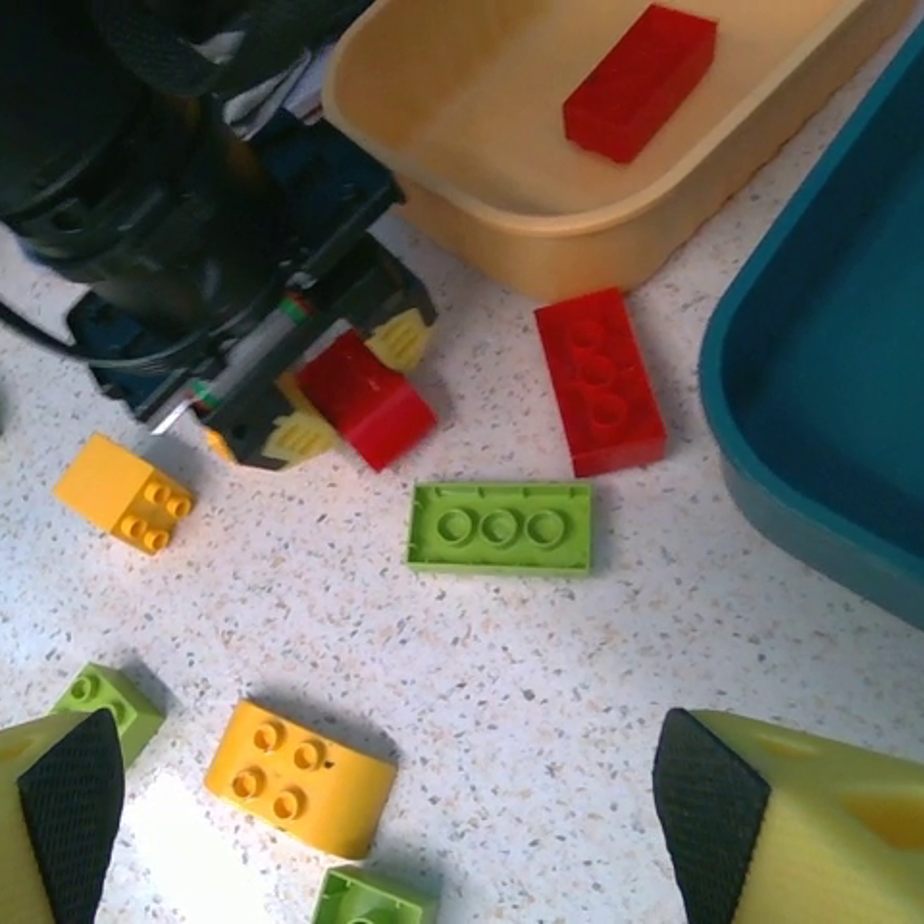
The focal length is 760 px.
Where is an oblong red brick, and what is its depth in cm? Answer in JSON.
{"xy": [640, 81], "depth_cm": 30.4}
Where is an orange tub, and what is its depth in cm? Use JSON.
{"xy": [509, 135], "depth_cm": 34.5}
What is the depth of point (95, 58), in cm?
14.6
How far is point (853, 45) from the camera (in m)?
0.27
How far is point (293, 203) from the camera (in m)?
0.21
